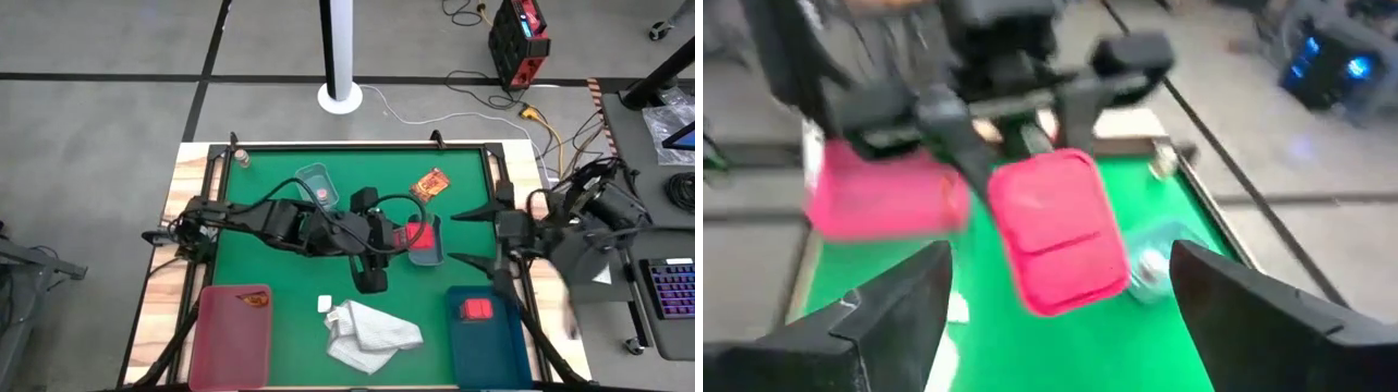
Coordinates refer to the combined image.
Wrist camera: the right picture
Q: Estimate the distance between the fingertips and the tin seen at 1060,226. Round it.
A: approx. 6cm
